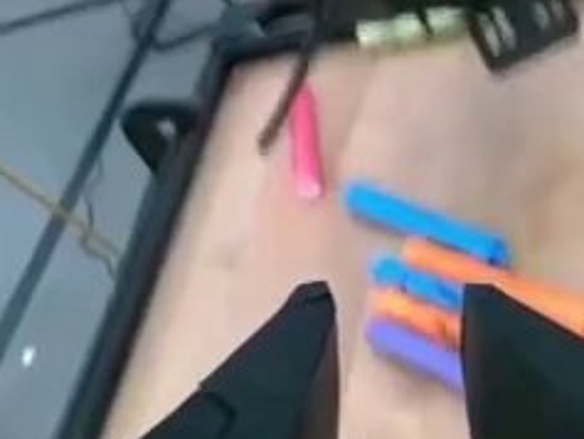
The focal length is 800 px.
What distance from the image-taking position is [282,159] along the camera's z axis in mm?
598

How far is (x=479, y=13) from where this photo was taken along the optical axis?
43.3cm

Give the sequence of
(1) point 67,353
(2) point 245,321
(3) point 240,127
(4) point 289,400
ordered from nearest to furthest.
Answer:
(4) point 289,400, (2) point 245,321, (3) point 240,127, (1) point 67,353

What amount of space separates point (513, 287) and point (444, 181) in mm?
112

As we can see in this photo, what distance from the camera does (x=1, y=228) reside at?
7.398 ft

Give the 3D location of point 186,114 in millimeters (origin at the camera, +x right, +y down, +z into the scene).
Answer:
(-85, -86, 647)

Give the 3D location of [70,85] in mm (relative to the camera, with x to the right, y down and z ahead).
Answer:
(-729, -446, 2628)

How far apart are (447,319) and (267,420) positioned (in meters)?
0.375

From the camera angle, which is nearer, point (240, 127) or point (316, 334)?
point (316, 334)

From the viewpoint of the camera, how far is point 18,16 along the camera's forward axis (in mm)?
3144

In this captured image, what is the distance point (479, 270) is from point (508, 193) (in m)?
0.070

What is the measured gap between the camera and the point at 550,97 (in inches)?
20.70

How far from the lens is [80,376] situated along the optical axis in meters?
0.521

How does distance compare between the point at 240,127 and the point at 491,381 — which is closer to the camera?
the point at 491,381

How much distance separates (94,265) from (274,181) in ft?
4.861

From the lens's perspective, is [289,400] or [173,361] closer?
[289,400]

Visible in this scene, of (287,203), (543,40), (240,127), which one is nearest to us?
(543,40)

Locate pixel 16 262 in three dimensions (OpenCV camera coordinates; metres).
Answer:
(-0.724, 0.110, 2.125)

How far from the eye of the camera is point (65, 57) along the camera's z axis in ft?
9.102

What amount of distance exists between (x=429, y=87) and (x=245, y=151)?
0.494 ft

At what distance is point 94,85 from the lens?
8.398ft

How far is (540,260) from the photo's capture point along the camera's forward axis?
451mm

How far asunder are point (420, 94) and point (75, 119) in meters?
2.053
